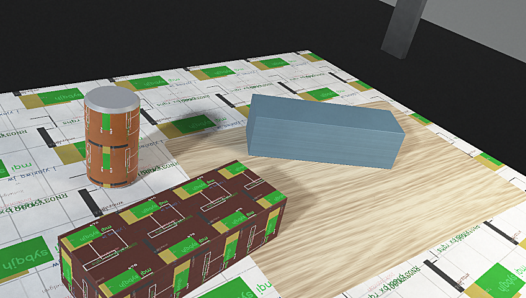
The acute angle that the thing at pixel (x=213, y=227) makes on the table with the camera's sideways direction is 46 deg.
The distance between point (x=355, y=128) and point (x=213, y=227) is 32.5 centimetres.
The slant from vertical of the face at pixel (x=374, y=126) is 90 deg.
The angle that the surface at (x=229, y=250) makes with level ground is 90 deg.
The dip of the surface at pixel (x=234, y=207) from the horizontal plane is 0 deg.
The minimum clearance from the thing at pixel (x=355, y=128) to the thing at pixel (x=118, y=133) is 17.6 centimetres.
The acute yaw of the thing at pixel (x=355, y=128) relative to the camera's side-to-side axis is 5 deg.
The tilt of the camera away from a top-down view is 57 deg.
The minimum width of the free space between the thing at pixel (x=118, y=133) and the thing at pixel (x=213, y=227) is 9.3 centimetres.
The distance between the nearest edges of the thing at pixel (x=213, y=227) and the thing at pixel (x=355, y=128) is 11.4 centimetres.
